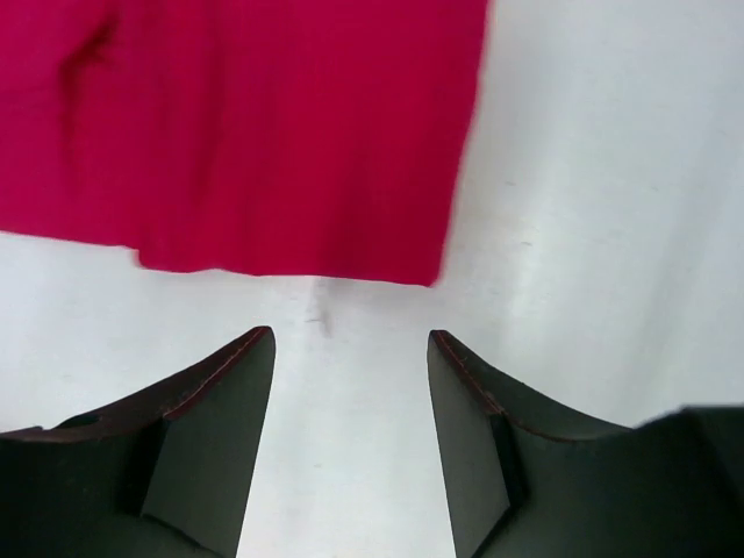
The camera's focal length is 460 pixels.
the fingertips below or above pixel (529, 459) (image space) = above
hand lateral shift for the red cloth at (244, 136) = 6.9cm left
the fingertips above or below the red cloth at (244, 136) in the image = below
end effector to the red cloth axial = 16.0cm
